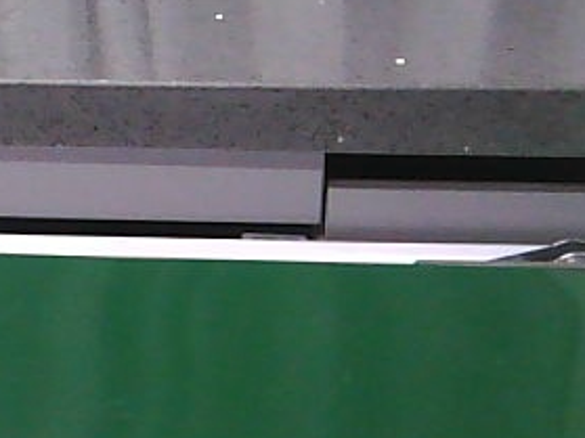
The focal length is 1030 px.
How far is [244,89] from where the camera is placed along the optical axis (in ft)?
1.875

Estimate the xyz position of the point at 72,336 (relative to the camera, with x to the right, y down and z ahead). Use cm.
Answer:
(-7.9, 4.2, 36.5)

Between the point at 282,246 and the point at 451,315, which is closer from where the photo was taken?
the point at 451,315

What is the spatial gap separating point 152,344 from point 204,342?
1.9 cm

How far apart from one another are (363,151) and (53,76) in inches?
7.08

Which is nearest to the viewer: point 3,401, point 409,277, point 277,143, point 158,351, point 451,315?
point 3,401

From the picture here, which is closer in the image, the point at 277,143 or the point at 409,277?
the point at 409,277

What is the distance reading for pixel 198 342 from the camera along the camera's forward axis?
0.365 metres

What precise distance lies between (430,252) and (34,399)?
324 mm

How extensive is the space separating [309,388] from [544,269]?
0.439 feet

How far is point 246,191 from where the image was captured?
2.006 feet

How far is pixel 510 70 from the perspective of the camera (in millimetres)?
601

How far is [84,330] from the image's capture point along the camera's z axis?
1.213ft

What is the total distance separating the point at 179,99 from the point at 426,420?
0.300m

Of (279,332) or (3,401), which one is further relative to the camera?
(279,332)

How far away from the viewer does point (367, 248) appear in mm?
611

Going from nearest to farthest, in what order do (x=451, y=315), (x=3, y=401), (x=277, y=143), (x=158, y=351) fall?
(x=3, y=401), (x=158, y=351), (x=451, y=315), (x=277, y=143)

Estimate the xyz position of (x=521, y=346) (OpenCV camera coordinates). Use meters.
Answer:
(0.080, 0.045, 0.370)

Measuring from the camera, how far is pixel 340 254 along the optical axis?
0.604m

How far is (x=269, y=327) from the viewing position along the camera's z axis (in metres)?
0.376

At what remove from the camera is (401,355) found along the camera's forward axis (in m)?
0.362

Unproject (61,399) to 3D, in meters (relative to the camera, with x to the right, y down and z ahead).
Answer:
(-0.075, 0.059, 0.328)

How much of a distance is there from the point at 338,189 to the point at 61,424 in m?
0.325
